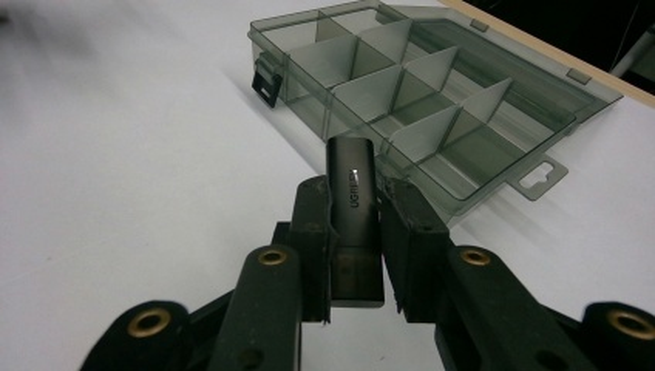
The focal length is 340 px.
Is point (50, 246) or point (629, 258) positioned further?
point (629, 258)

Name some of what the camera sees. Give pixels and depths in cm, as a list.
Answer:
- little dark adapter [352, 209]: 9.1 cm

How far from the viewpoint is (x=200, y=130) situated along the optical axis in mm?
223

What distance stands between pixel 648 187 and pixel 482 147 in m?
0.14

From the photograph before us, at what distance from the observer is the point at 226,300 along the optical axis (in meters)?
0.07

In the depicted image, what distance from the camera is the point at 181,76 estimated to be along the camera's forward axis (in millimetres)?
260

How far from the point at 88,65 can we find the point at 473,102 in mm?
282

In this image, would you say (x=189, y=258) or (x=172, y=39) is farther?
(x=172, y=39)

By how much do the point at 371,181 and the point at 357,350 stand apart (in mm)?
89

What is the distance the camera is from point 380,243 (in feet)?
0.29

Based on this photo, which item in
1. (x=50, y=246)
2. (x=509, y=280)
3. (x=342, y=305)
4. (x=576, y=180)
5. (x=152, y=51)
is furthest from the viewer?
(x=152, y=51)

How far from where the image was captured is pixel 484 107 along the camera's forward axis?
23.5cm

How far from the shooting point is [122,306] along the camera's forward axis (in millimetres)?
146

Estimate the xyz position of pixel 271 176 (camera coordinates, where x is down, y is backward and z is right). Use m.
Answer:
(-0.005, -0.205, -0.034)

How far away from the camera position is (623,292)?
7.16 inches

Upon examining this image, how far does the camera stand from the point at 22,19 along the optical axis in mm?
283

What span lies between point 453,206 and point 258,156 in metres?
0.12

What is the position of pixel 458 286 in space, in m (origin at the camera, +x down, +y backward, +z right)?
(0.019, -0.063, 0.025)
